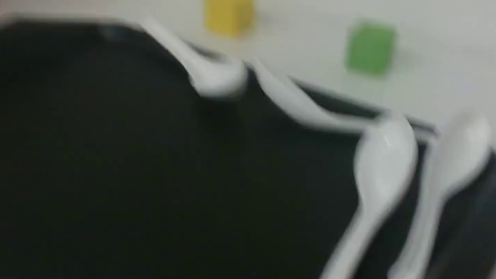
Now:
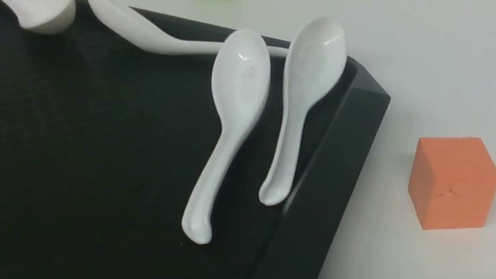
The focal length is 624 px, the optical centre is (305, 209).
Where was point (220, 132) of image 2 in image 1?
[359, 210]
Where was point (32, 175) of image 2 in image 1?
[190, 230]
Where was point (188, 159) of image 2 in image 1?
[327, 233]
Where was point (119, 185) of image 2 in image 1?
[263, 250]
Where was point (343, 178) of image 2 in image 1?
[475, 276]
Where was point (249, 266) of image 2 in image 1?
out of view
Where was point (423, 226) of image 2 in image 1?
out of view
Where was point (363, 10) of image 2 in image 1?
out of view
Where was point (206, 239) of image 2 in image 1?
out of view
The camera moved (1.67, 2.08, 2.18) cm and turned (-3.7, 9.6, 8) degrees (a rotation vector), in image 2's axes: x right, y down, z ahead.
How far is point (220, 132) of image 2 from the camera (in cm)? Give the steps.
In image 1: (359, 210)
Lens distortion: small
Without the rotation = (359, 210) rotated by (3.7, -9.6, -8) degrees = (251, 169)
Shift in y = 169 - 132 = 37 px
Pixels from centre = 169 - 209 = -40 px
Depth = (focal length * move down - pixels from centre * move ahead) / shift = (624 * 2.08 - (-40) * 2.18) / 37 = (1297.92 - (-87.2)) / 37 = 1385.12 / 37 = 37.4 cm
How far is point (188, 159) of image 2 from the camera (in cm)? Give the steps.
In image 1: (327, 233)
Lens distortion: small
Without the rotation = (327, 233) rotated by (3.7, -9.6, -8) degrees = (223, 197)
Shift in y = 197 - 159 = 38 px
Pixels from centre = 197 - 209 = -12 px
Depth = (focal length * move down - pixels from centre * move ahead) / shift = (624 * 2.08 - (-12) * 2.18) / 38 = (1297.92 - (-26.16)) / 38 = 1324.08 / 38 = 34.8 cm
